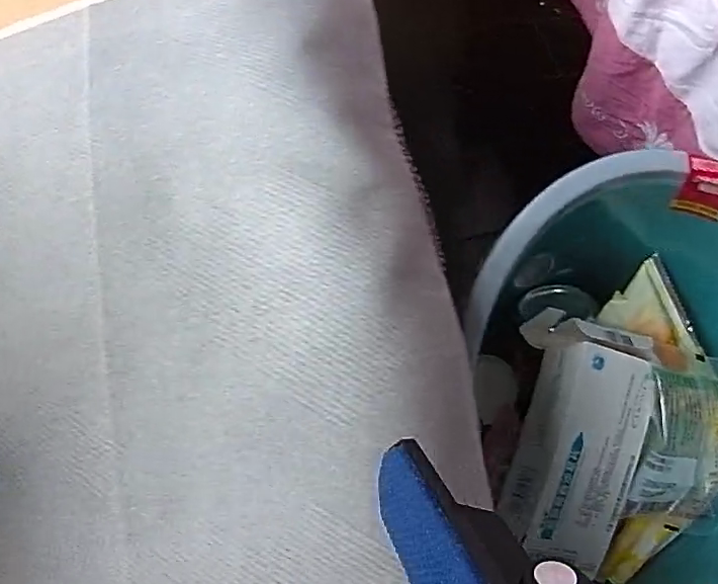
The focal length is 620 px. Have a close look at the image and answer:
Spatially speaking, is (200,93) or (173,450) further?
(200,93)

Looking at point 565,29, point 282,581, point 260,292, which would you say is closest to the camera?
point 282,581

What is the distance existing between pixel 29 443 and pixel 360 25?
0.201 m

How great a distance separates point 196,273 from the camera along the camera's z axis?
191 millimetres

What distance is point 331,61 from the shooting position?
0.708ft

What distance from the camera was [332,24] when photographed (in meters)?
0.224

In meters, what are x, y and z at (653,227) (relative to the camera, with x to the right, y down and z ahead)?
(0.162, -0.033, 0.308)

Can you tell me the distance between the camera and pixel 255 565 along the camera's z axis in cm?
16.8

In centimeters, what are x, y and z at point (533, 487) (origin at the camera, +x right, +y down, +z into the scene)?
(9.9, 10.2, 31.6)

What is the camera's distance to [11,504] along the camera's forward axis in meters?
0.169

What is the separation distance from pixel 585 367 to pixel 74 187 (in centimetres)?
26.3

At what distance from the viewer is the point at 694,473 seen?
0.303 metres

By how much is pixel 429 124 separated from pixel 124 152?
66.4 cm

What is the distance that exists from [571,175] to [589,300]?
4.78 inches

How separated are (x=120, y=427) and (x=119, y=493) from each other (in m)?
0.021

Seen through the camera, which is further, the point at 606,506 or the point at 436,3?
the point at 436,3

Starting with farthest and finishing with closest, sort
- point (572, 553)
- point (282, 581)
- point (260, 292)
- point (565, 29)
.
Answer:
point (565, 29) → point (572, 553) → point (260, 292) → point (282, 581)

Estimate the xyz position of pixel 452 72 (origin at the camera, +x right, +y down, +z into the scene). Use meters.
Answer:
(0.144, -0.303, 0.839)

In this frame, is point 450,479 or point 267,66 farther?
point 267,66

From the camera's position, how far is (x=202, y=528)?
0.170 meters

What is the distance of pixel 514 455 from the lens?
330 millimetres

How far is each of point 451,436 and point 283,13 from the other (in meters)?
0.160

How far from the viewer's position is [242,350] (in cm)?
18.5
